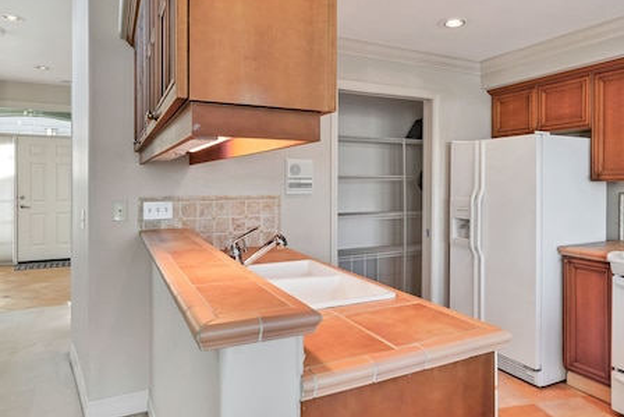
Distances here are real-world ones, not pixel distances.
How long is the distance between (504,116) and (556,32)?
89 centimetres

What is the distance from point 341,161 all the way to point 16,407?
3067 mm

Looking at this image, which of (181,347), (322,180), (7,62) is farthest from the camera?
(7,62)

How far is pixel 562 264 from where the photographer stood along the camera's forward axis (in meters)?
3.08

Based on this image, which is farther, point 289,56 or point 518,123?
point 518,123

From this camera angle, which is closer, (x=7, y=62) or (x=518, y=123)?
(x=518, y=123)

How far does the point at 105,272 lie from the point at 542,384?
277 centimetres

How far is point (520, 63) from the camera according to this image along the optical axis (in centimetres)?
363

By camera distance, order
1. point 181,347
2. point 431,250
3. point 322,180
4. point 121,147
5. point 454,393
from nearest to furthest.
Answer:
point 454,393 < point 181,347 < point 121,147 < point 322,180 < point 431,250

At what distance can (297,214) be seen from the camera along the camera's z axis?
323 cm

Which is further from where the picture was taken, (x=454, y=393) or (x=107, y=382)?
(x=107, y=382)

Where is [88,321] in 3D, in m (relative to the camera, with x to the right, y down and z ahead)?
(-1.17, 0.59, 2.61)

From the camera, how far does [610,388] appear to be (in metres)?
2.77

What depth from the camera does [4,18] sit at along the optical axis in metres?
4.12

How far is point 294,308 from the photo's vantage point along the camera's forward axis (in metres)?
0.99

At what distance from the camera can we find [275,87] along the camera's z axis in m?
1.01

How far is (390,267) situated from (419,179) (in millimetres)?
950

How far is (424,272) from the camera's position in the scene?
4.05 metres

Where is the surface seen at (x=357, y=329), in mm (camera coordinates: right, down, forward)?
(128, 332, 1315)

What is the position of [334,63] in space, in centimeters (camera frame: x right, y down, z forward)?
(5, -34, 107)

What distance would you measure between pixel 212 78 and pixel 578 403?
300 centimetres

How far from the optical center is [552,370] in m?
3.10

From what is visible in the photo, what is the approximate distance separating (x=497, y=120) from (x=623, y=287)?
6.17ft
